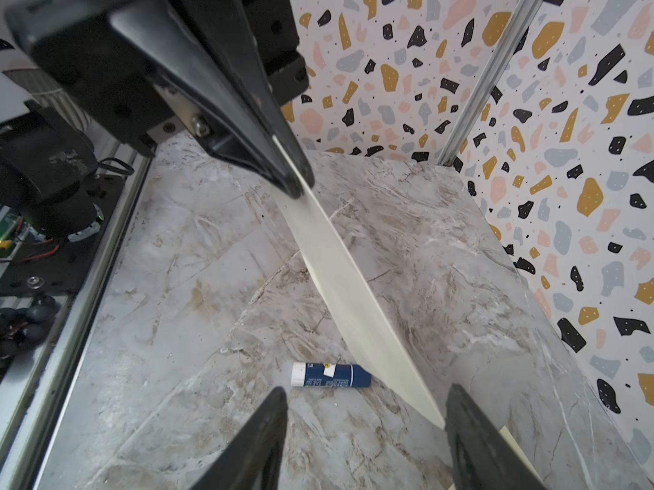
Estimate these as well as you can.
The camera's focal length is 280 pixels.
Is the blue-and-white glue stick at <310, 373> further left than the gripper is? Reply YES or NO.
YES
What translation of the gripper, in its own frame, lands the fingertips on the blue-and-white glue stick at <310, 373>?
left: 6.6 cm, then down: 19.2 cm, then forward: 16.8 cm
